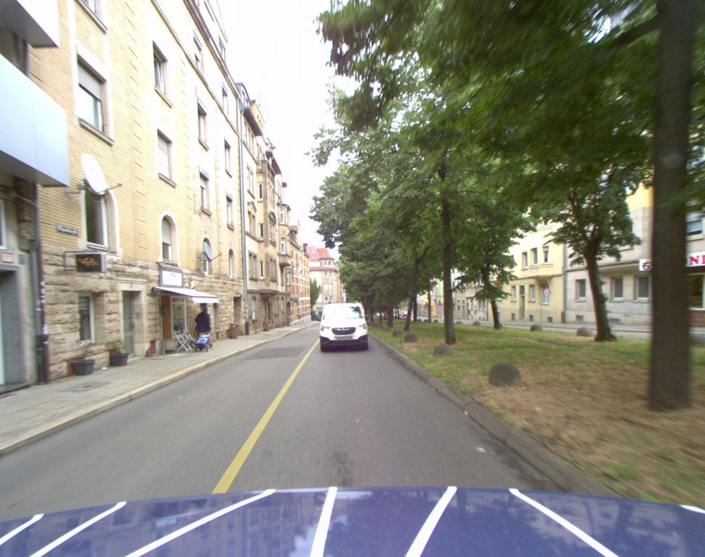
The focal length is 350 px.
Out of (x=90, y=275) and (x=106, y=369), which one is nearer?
(x=90, y=275)

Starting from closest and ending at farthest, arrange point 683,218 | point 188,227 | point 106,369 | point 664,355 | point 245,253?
point 683,218
point 664,355
point 106,369
point 188,227
point 245,253

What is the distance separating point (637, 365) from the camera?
24.0 feet

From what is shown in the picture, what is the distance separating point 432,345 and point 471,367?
4615 millimetres

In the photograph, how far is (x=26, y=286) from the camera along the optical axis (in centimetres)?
714

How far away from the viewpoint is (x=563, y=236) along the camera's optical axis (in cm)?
1240

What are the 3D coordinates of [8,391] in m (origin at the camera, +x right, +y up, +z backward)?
(-7.00, -2.28, -6.58)

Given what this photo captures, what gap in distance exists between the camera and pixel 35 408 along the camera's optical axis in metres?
5.77

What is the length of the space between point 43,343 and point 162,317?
20.3 ft

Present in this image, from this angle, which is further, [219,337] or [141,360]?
[219,337]

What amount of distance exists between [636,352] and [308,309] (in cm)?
5320

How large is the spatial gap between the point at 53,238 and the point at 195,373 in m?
4.68

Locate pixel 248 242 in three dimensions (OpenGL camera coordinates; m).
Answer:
(-7.47, 2.53, -25.05)

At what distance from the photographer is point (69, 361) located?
8.06 m

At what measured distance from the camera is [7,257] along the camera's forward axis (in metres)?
6.79

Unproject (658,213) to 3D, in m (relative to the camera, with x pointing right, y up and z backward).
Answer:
(3.16, 0.65, -3.94)

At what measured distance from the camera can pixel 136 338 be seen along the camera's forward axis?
11.3 metres

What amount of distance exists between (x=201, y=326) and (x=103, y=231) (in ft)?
16.6

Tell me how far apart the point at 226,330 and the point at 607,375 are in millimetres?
17816

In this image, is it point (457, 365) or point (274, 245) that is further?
point (274, 245)

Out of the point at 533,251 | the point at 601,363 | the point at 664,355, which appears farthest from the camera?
the point at 533,251

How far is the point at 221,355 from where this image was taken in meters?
12.9

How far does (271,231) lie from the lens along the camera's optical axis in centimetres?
2982
